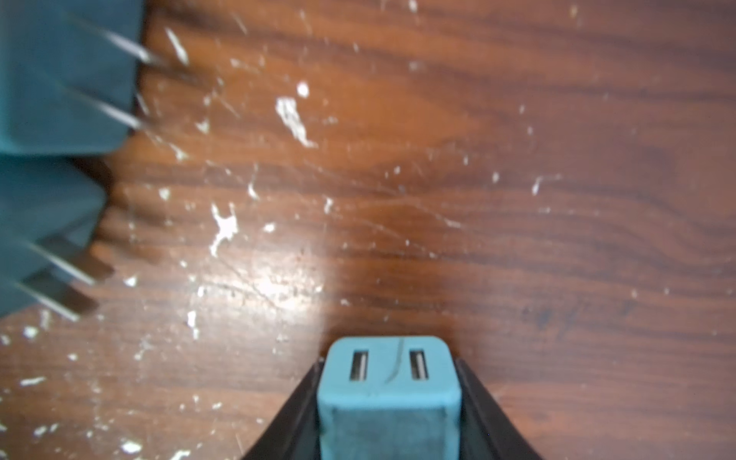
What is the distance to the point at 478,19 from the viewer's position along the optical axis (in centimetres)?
6.6

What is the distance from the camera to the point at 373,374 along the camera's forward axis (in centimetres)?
7.7

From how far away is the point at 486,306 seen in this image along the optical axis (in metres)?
0.090

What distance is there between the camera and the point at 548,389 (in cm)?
10.1

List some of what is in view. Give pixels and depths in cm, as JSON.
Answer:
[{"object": "teal plug", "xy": [388, 378], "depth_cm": 7.5}]

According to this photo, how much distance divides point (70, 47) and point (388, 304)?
3.70 inches

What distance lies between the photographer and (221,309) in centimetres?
9.1

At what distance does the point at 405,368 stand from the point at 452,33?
0.088m

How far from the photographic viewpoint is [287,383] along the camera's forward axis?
101 millimetres

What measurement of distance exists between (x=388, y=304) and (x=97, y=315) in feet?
0.341

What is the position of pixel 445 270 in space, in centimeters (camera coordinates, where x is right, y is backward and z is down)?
(2.3, -8.6, 1.2)

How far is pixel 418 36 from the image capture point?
67 mm

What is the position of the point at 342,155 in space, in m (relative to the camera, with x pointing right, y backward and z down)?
(-0.010, -0.076, -0.021)

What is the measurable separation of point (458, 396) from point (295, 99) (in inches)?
3.51

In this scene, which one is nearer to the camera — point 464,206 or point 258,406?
point 464,206

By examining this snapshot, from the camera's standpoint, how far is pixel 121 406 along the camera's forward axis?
10.4 centimetres

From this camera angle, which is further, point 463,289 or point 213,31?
point 463,289
